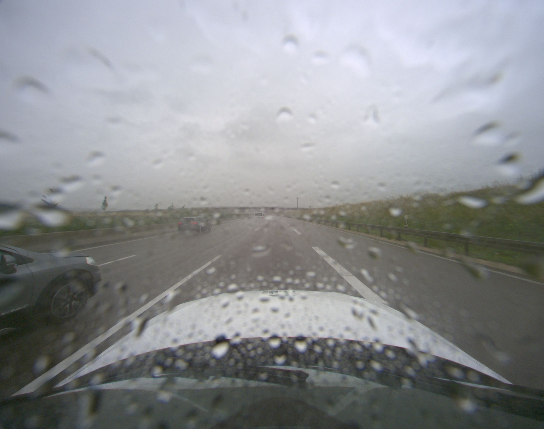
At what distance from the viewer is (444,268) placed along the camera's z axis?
552 centimetres

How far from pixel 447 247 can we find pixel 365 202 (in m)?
23.7

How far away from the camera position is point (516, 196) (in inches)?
432

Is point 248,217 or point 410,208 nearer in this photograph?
point 410,208

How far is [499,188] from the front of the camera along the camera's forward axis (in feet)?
42.1

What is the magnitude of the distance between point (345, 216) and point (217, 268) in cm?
3006

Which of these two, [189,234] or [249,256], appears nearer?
[249,256]

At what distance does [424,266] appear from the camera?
18.4 ft

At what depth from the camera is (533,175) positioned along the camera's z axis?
1111cm

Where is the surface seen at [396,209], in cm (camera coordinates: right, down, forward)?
(1245, -40, 2099)

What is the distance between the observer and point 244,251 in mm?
8529

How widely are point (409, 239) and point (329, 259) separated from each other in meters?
8.33

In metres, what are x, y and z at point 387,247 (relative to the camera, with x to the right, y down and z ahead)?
(4.94, 1.48, 9.00)

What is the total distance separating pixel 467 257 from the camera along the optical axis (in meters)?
6.63

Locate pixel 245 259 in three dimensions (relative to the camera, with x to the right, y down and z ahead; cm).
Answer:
(-101, 154, 688)

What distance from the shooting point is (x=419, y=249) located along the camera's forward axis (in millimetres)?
8165

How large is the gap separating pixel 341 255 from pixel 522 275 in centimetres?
428

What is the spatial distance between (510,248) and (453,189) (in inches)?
526

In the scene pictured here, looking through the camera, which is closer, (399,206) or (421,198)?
(421,198)

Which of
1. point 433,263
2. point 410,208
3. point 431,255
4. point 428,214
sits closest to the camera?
point 433,263

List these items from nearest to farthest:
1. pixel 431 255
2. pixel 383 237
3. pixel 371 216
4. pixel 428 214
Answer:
pixel 431 255 → pixel 383 237 → pixel 428 214 → pixel 371 216

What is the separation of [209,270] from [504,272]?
7.51 meters

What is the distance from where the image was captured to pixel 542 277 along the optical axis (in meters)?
4.64
